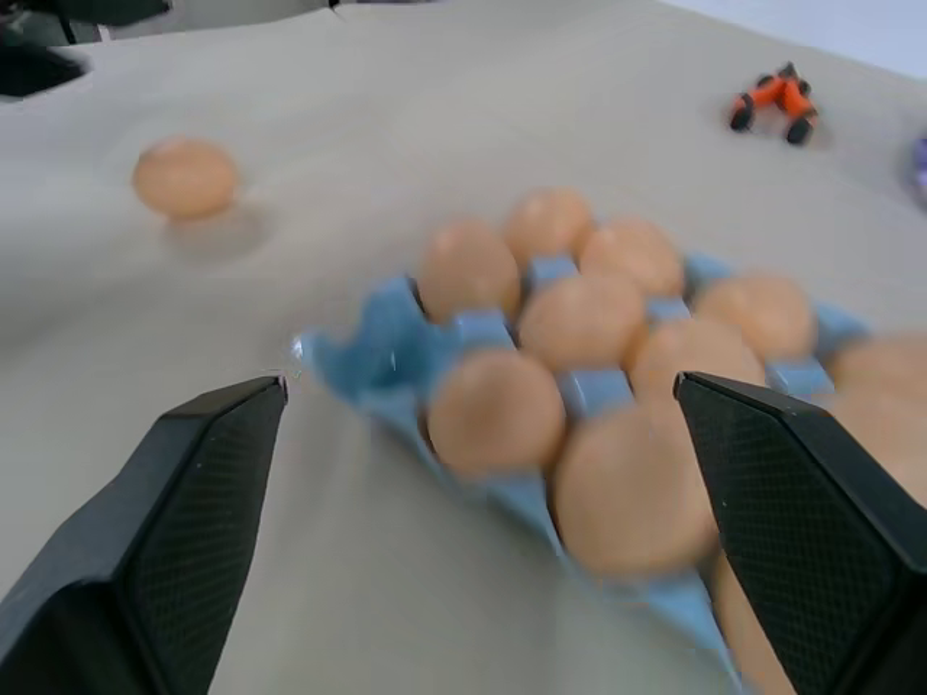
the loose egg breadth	2.0 in
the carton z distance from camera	8.5 in
